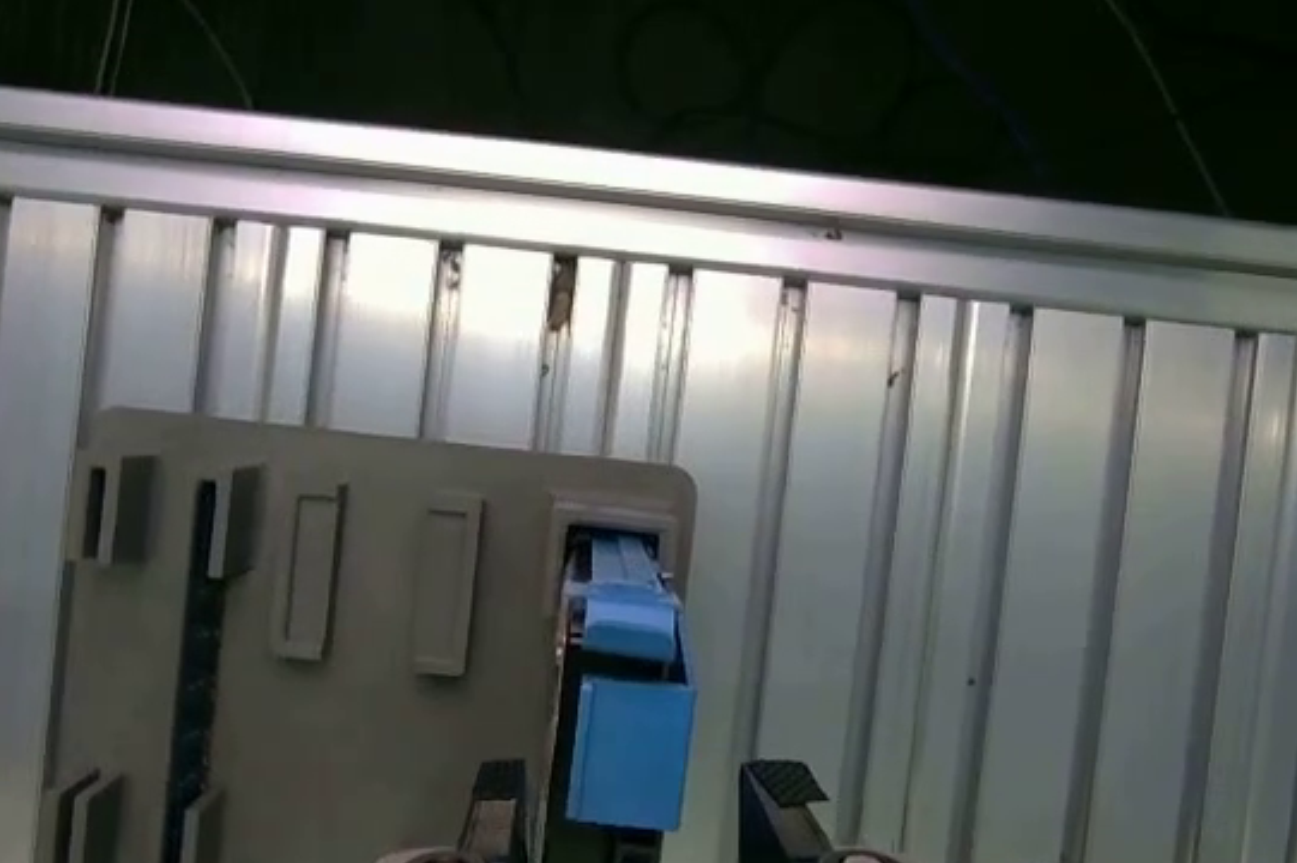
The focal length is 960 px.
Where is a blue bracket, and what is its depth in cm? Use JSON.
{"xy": [631, 741], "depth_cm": 17.1}
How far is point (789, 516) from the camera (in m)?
0.332
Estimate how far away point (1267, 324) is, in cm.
32.9
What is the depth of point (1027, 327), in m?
0.334
